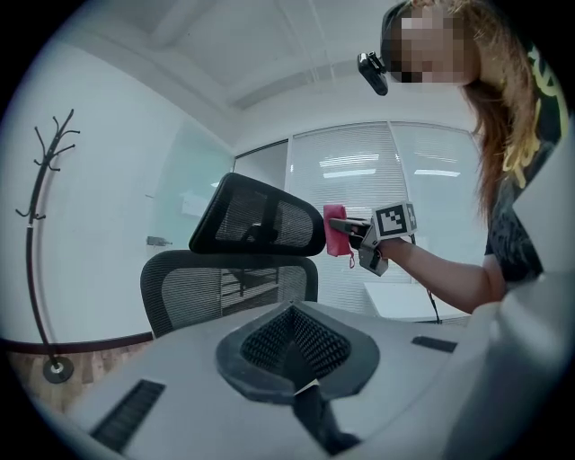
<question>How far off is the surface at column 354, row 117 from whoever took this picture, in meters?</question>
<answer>1.15 m</answer>
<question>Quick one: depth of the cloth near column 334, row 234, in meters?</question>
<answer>0.35 m</answer>
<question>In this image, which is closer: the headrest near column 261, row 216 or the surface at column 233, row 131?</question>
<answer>the headrest near column 261, row 216</answer>
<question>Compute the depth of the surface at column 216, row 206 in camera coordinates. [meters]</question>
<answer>0.21 m</answer>
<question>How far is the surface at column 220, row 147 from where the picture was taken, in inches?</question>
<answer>62 in</answer>
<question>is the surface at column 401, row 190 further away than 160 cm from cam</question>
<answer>nope</answer>
